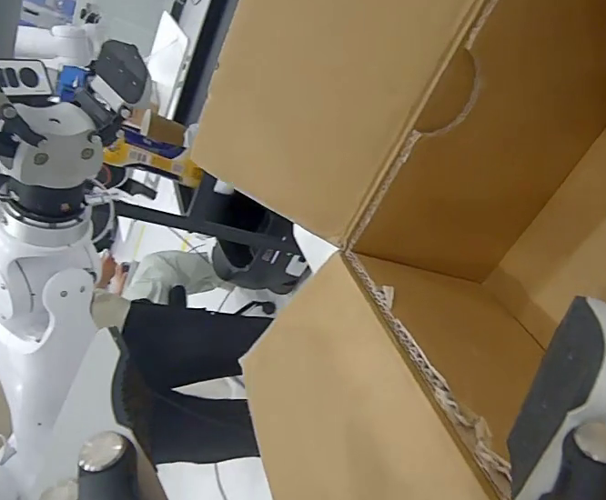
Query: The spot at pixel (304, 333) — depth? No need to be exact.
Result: Approximately 0.30 m
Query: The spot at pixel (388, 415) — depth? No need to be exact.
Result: Approximately 0.22 m
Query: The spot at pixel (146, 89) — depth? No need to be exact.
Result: Approximately 0.39 m
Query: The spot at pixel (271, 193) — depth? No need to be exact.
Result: Approximately 0.31 m
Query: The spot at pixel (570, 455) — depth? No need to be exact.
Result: Approximately 0.06 m
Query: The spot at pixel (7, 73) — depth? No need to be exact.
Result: Approximately 0.42 m
